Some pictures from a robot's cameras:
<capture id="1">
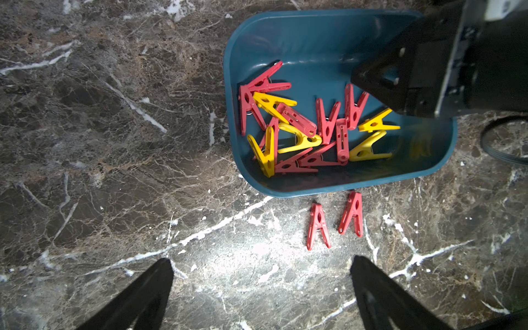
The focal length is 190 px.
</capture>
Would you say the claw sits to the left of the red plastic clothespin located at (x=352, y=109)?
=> Yes.
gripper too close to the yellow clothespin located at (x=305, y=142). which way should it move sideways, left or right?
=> Left.
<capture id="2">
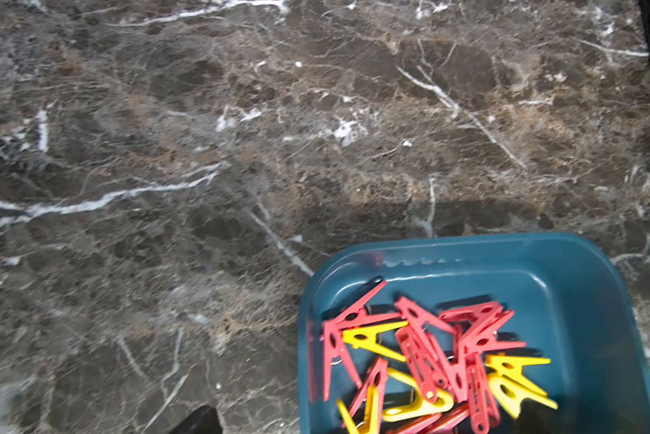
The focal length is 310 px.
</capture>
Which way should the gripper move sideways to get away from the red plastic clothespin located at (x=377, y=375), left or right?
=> Left.
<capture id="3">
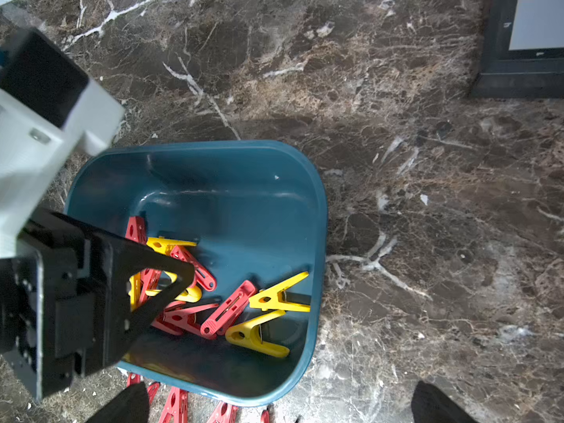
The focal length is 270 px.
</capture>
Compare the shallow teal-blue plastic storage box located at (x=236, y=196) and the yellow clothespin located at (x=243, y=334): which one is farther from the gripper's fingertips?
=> The shallow teal-blue plastic storage box.
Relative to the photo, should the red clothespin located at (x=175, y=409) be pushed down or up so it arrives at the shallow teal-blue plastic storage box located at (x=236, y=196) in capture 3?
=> Up.
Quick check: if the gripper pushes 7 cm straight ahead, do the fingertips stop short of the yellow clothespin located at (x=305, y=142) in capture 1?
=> Yes.
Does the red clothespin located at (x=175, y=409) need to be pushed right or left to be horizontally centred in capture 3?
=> Right.
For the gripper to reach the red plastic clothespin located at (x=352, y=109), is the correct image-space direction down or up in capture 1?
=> Up.
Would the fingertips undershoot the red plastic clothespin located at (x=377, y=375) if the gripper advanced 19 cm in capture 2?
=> No.
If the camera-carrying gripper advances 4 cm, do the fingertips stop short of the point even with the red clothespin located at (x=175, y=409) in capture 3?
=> Yes.
